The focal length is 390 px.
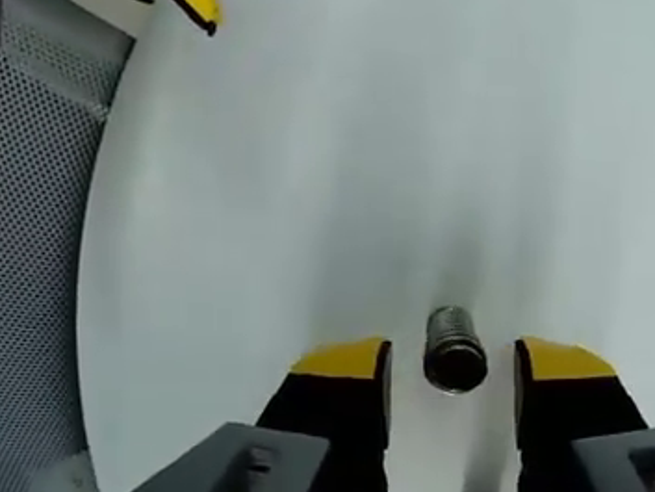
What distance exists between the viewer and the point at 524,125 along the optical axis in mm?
134

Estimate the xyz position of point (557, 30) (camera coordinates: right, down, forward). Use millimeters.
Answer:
(97, -93, 130)

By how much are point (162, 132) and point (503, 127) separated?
0.16 m

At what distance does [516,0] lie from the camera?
13.5cm

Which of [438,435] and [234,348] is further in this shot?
[234,348]

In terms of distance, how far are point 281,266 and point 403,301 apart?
50 millimetres

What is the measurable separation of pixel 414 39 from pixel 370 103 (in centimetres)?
3.5

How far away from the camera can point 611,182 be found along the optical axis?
0.12 meters

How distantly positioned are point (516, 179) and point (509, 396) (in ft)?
0.28

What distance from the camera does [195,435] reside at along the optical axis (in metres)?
0.17

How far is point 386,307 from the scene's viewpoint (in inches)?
5.73

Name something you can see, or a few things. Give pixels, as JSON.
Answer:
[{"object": "spring", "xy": [455, 349]}]

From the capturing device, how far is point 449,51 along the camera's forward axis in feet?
0.47

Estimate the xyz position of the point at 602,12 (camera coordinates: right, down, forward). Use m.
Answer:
(0.122, -0.107, 0.124)

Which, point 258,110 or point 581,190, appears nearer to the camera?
point 581,190

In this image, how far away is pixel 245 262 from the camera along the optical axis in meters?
0.16

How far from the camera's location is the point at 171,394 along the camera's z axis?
0.559 feet
